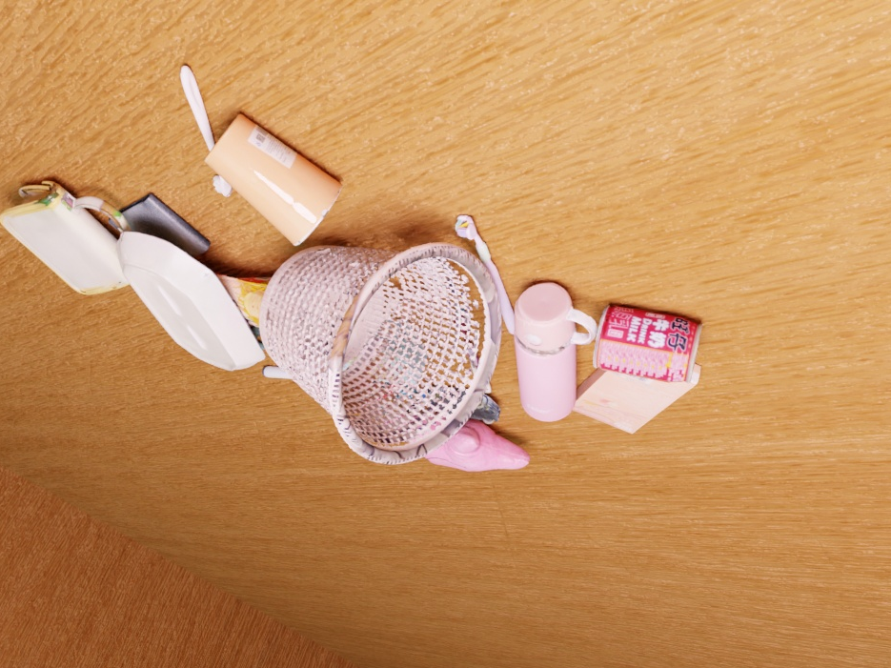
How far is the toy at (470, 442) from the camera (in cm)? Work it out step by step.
Opposite edges: (424, 456), (529, 456)
Actual span parallel to the image plane ≈ 14.6 cm
Span in the image = 529 − 424 = 105 px
Focal length ≈ 870 px
Depth = focal length × actual span / span in the image = 870 × 14.6 / 105 = 121.0 cm
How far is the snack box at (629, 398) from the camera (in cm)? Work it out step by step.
Opposite edges: (578, 388), (698, 381)
Actual span parallel to the image plane ≈ 13.6 cm
Span in the image = √((698 − 578)² + (388 − 381)²) = 120 px
Depth = focal length × actual span / span in the image = 870 × 13.6 / 120 = 98.6 cm
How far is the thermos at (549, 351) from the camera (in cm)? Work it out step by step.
Opposite edges: (558, 283), (548, 421)
Actual span parallel to the image plane ≈ 15.1 cm
Span in the image = √((558 − 548)² + (421 − 283)²) = 138 px
Depth = focal length × actual span / span in the image = 870 × 15.1 / 138 = 95.2 cm
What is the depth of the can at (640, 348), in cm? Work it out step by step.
Opposite edges: (597, 335), (696, 352)
Actual span parallel to the image plane ≈ 10.0 cm
Span in the image = √((696 − 597)² + (352 − 335)²) = 100 px
Depth = focal length × actual span / span in the image = 870 × 10.0 / 100 = 87.0 cm
